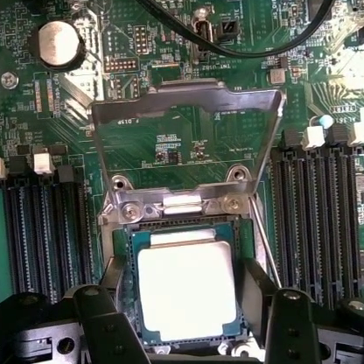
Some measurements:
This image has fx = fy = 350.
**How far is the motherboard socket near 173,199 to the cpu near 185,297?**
4.5 cm

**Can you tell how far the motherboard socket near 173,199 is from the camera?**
15.8 cm

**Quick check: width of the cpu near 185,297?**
4.3 cm

